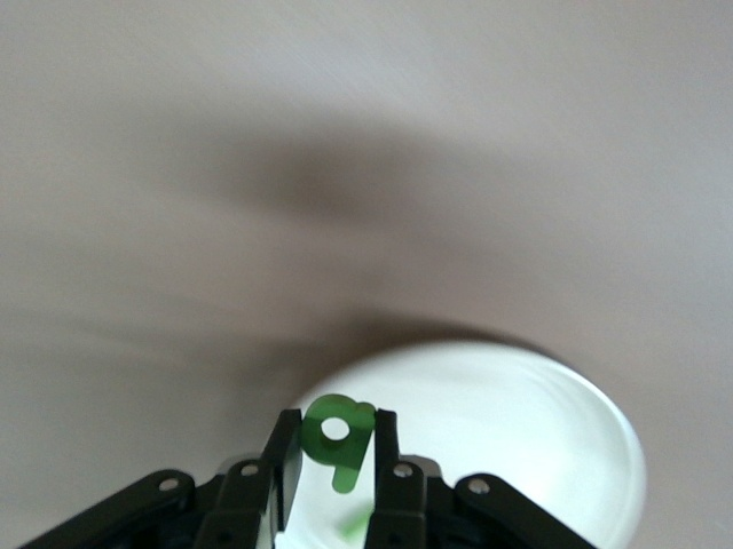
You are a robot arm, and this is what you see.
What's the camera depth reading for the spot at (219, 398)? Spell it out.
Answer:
Twenty-three centimetres
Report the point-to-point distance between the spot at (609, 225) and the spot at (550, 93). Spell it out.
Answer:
Seven centimetres
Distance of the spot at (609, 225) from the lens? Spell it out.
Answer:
Twenty-one centimetres
